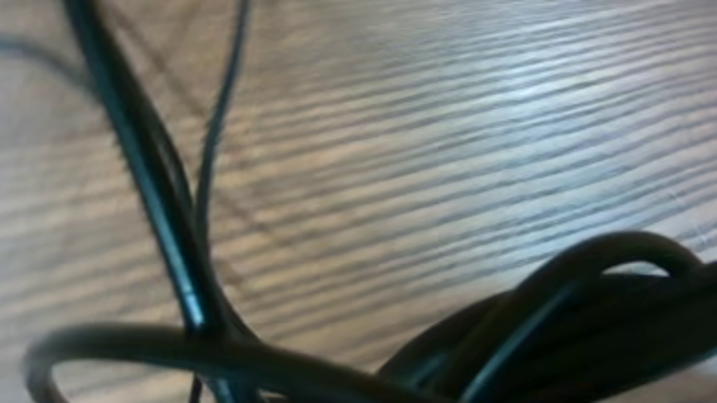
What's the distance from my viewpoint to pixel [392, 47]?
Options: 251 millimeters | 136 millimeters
251 millimeters
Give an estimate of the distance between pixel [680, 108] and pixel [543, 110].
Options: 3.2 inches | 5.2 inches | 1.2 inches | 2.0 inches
3.2 inches
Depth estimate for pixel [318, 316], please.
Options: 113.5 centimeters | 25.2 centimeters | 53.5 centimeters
25.2 centimeters
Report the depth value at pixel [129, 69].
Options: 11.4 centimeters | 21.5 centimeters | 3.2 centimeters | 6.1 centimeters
21.5 centimeters
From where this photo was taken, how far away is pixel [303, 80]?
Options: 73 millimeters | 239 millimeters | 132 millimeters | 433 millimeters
239 millimeters
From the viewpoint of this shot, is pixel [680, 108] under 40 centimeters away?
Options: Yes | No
Yes
